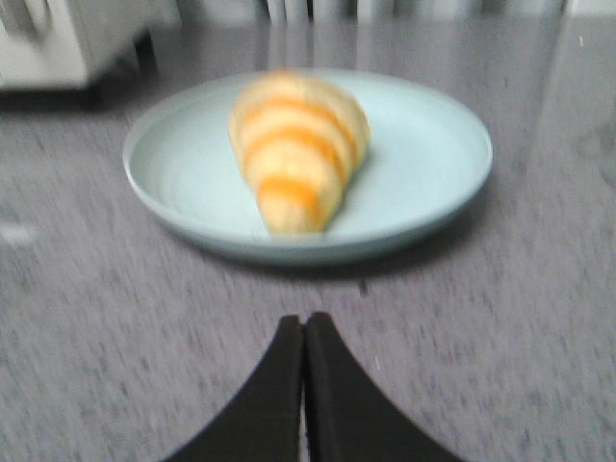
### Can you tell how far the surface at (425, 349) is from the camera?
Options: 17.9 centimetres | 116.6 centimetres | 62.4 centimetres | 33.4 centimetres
17.9 centimetres

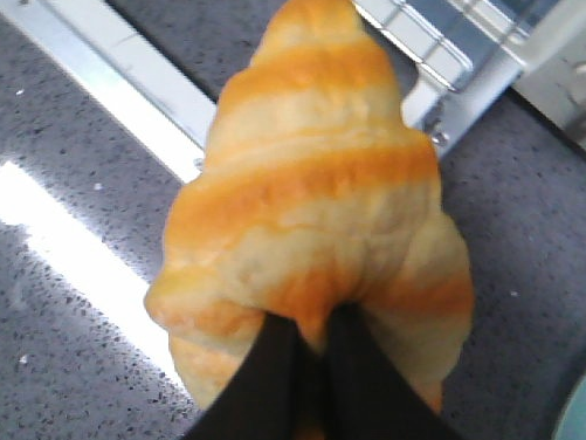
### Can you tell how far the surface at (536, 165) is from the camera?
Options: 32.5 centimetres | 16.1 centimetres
32.5 centimetres

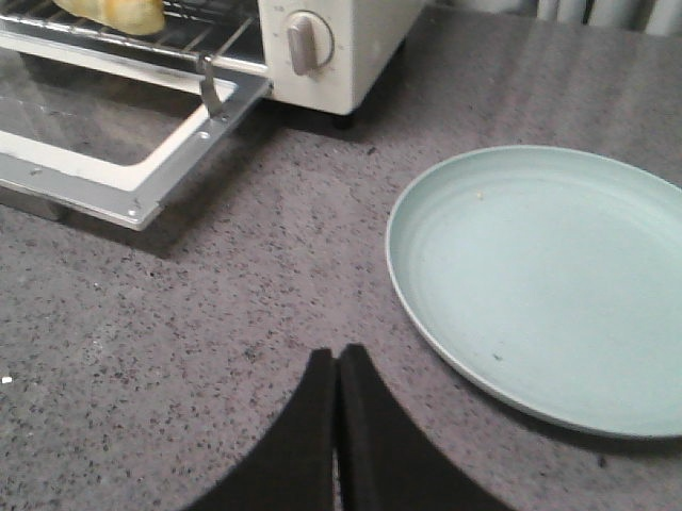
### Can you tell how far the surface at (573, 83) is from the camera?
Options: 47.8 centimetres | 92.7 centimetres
47.8 centimetres

